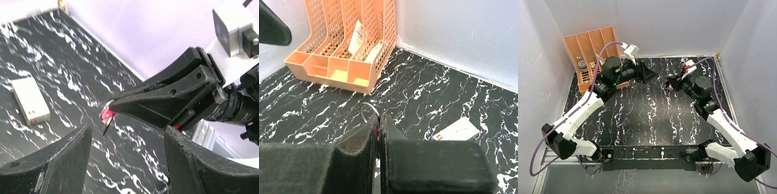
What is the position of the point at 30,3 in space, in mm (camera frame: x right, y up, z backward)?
(-344, 326, -690)

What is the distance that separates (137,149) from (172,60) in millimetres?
337

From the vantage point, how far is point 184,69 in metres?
0.229

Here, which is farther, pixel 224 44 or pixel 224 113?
pixel 224 113

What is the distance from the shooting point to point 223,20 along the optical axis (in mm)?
191

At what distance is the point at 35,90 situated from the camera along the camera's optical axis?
0.498m

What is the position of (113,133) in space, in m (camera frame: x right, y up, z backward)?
(-0.046, -0.109, -0.576)

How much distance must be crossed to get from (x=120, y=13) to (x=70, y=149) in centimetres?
70.3

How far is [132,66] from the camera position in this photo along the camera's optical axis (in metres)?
0.792

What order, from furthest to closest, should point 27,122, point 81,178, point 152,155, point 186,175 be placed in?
1. point 152,155
2. point 27,122
3. point 81,178
4. point 186,175

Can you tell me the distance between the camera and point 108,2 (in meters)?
0.721

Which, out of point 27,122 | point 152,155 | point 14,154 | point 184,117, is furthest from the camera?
point 152,155

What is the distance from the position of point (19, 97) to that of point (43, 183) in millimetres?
466

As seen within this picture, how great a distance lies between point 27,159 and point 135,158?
50.9 centimetres

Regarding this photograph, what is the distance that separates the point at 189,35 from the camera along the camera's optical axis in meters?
0.635

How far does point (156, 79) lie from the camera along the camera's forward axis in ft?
0.806

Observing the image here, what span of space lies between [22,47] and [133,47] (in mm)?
379

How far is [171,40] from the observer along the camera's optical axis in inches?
26.46

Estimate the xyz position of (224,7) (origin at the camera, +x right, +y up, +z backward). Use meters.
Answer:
(0.095, 0.090, -0.199)

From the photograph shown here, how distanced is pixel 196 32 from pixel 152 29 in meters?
0.148

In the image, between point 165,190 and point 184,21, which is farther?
point 184,21

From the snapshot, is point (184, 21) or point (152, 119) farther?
point (184, 21)

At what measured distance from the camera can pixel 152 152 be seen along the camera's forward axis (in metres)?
0.601
